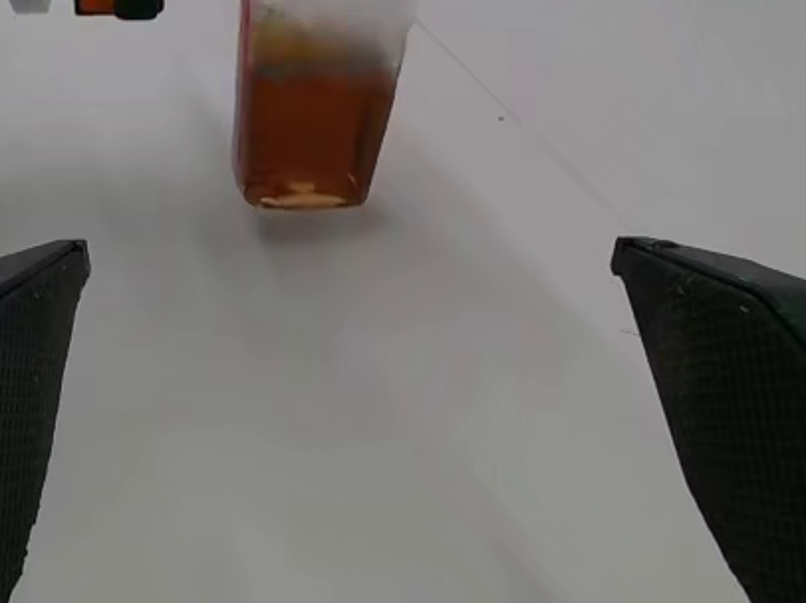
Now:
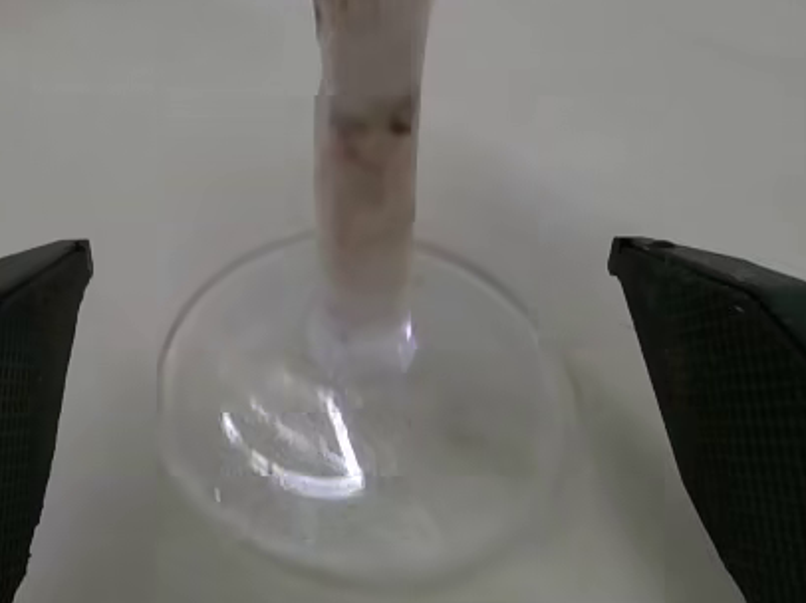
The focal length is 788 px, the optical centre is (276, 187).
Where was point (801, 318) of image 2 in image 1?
on the gripper
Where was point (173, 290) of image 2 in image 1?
out of view
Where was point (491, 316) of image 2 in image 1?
out of view
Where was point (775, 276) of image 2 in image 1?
on the gripper
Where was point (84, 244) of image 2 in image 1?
on the gripper
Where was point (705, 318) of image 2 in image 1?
on the gripper
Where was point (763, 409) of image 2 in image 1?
on the gripper
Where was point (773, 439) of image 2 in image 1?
on the gripper
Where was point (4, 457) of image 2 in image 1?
on the gripper
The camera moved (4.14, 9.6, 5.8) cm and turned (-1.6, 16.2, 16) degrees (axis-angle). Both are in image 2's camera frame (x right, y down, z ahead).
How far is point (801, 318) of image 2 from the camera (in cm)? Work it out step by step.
Match in image 1: it moves with the camera, so can't triangulate
Estimated depth ≈ 7.0 cm
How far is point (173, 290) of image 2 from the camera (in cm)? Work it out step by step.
Match in image 1: out of view, so can't triangulate
Estimated depth ≈ 14.2 cm
